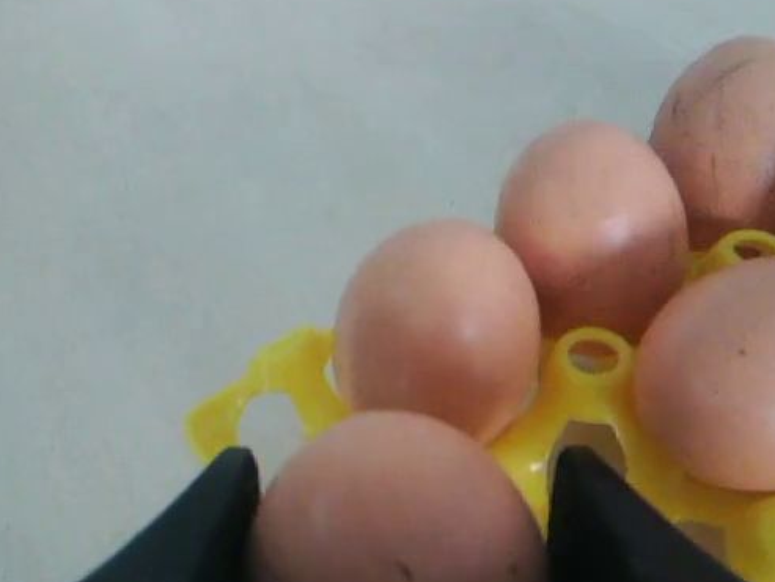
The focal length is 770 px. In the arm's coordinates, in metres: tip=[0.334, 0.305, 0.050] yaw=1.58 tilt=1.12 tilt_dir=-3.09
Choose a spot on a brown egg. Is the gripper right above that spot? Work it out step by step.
Brown egg: at (398, 567)
Spot straight below the gripper: (410, 501)
Error right in the picture ≈ 0.001 m
Error up in the picture ≈ -0.020 m
Picture right, in the arm's axes = (cos(yaw), sin(yaw)) = (cos(1.58), sin(1.58)) = (-0.009, 1.000)
Picture up, in the arm's axes = (-sin(yaw), cos(yaw)) = (-1.000, -0.009)
Move = error right * picture right + error up * picture up = 0.001 * (-0.009, 1.000) + (-0.020) * (-1.000, -0.009) = (0.020, 0.001) m
Goal = tip + move = (0.334, 0.305) + (0.020, 0.001) = (0.354, 0.306) m
Distance to move = sqrt(0.020^2 + 0.001^2) = 0.02002 m
Lined up (within 0.02 m)? 0.02002 >= 0.02, so no
